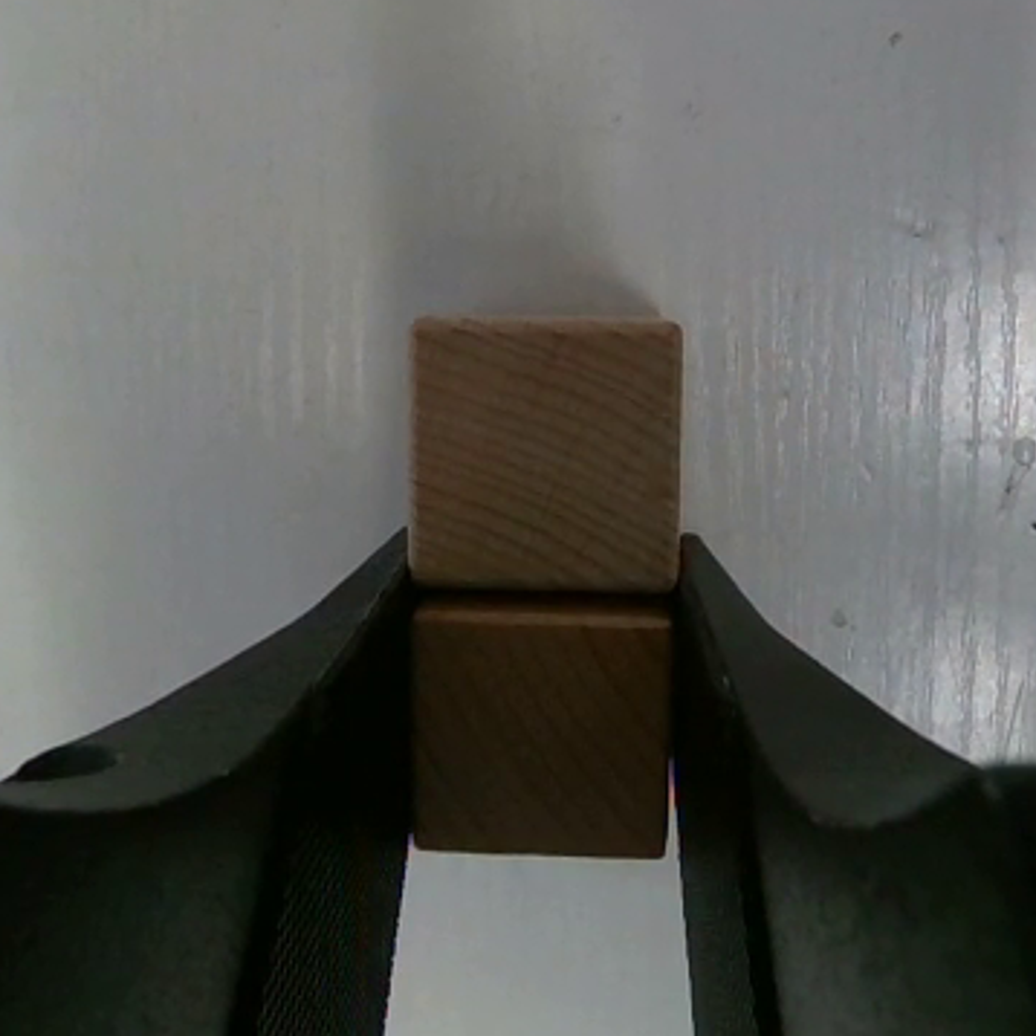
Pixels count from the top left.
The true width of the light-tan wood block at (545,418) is 29 mm.
